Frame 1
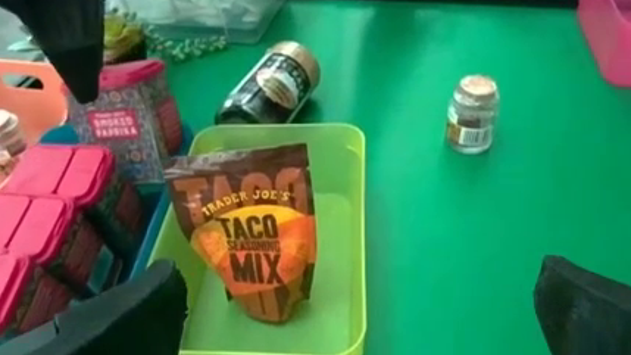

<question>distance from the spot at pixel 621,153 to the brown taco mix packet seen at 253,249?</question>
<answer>The Euclidean distance from the spot at pixel 621,153 to the brown taco mix packet seen at 253,249 measures 13.4 inches.</answer>
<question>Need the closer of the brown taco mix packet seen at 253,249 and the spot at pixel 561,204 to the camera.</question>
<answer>Out of the brown taco mix packet seen at 253,249 and the spot at pixel 561,204, closest to the camera is the brown taco mix packet seen at 253,249.</answer>
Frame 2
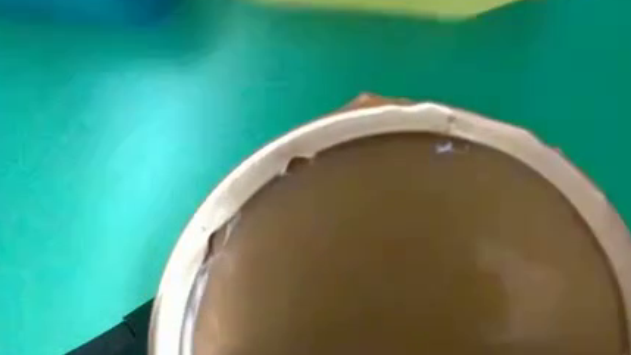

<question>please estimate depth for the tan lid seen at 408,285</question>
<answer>Measured from the camera, the tan lid seen at 408,285 is 2.2 inches away.</answer>
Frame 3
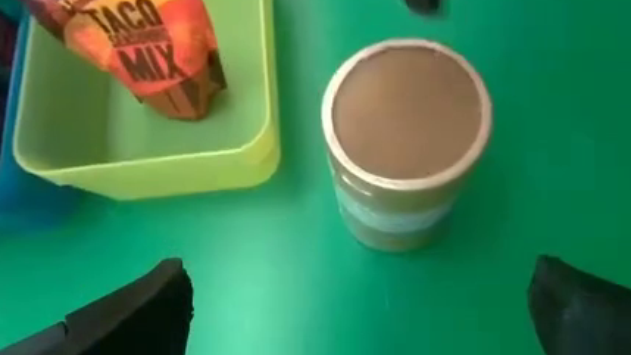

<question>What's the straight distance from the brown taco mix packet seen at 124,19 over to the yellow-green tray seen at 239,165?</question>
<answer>Going straight from the brown taco mix packet seen at 124,19 to the yellow-green tray seen at 239,165 covers 3.5 inches.</answer>
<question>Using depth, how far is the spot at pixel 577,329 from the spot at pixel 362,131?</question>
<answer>The spot at pixel 362,131 lies at a distance from the spot at pixel 577,329 of about 4.0 inches.</answer>
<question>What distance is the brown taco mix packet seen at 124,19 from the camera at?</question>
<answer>The camera depth at the brown taco mix packet seen at 124,19 is 9.2 inches.</answer>
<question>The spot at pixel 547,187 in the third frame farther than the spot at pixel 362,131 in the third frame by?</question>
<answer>From the viewpoint, the spot at pixel 547,187 in the third frame is farther than the spot at pixel 362,131 in the third frame by approximately 3.7 inches.</answer>
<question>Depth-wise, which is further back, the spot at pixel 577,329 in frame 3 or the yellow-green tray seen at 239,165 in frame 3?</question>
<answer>Of the spot at pixel 577,329 in frame 3 and the yellow-green tray seen at 239,165 in frame 3, the one farther from the camera is the yellow-green tray seen at 239,165 in frame 3.</answer>
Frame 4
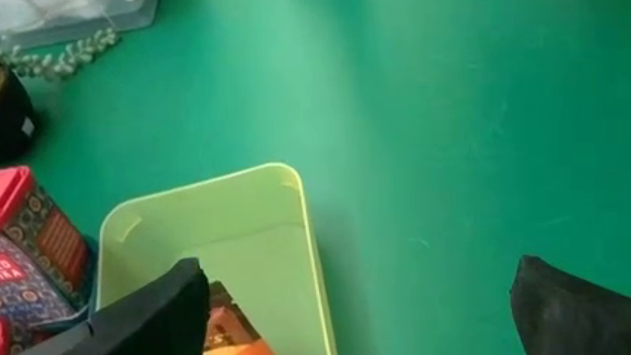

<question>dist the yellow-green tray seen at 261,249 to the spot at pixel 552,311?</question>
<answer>Measured point to point, the yellow-green tray seen at 261,249 and the spot at pixel 552,311 are 10.2 inches apart.</answer>
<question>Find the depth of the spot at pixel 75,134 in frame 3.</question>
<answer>The spot at pixel 75,134 in frame 3 appears at a camera distance of 10.7 inches.</answer>
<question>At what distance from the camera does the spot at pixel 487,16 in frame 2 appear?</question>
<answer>Seen from the camera, the spot at pixel 487,16 in frame 2 lies at a depth of 8.0 inches.</answer>
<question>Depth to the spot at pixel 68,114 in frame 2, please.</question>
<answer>The range from the camera to the spot at pixel 68,114 in frame 2 is 7.2 inches.</answer>
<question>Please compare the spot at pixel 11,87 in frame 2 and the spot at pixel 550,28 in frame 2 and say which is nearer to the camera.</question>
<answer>Looking at the spot at pixel 11,87 in frame 2 and the spot at pixel 550,28 in frame 2, the camera sits closer to the spot at pixel 11,87 in frame 2.</answer>
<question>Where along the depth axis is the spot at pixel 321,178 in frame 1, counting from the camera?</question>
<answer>The distance from the camera to the spot at pixel 321,178 in frame 1 is 15.1 inches.</answer>
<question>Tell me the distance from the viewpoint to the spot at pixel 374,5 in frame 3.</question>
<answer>The spot at pixel 374,5 in frame 3 sits 12.5 inches from the camera.</answer>
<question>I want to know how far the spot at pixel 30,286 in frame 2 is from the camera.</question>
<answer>The camera depth at the spot at pixel 30,286 in frame 2 is 7.2 inches.</answer>
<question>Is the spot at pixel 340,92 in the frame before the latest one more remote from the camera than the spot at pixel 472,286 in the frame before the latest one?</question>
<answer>No.</answer>
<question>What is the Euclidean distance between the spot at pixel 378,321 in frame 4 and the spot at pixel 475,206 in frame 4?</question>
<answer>The estimated distance from the spot at pixel 475,206 in frame 4 to the spot at pixel 378,321 in frame 4 is 4.0 inches.</answer>
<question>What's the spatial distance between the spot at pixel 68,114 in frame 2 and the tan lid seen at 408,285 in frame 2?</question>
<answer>A straight line from the spot at pixel 68,114 in frame 2 to the tan lid seen at 408,285 in frame 2 would be 6.6 inches long.</answer>
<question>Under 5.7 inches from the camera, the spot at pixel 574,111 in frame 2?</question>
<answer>No.</answer>
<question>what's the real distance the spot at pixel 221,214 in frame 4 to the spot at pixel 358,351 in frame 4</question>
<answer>Going straight from the spot at pixel 221,214 in frame 4 to the spot at pixel 358,351 in frame 4 covers 4.9 inches.</answer>
